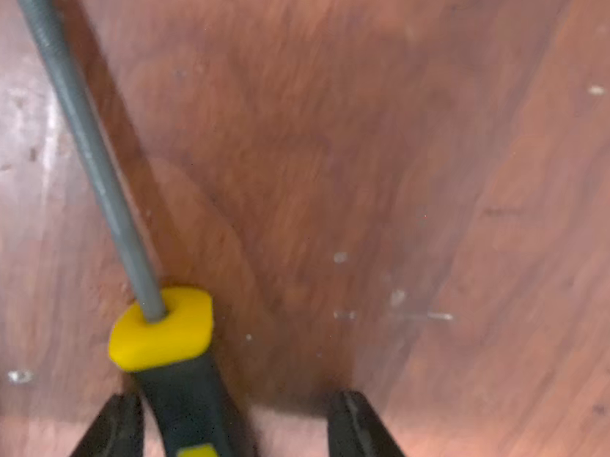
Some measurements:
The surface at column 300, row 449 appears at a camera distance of 11.2 cm.
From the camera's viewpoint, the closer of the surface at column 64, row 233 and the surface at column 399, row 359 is the surface at column 64, row 233.
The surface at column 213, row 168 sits 7.6 cm from the camera.
